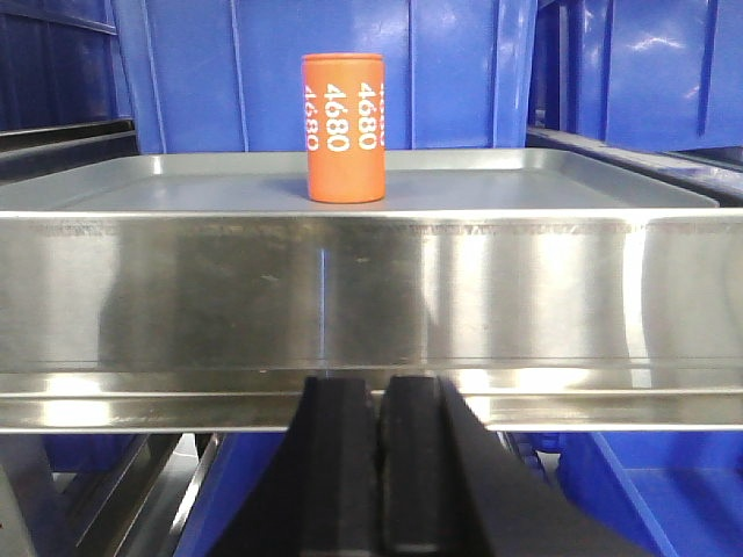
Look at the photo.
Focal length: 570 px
how wide would u say the orange capacitor is
In m, please. Just the number. 0.044
wondering how long the orange capacitor is
In m, please. Just the number. 0.080
What's the depth of the blue plastic bin seen at (213, 66) in this frame (m)? Just the number. 0.450
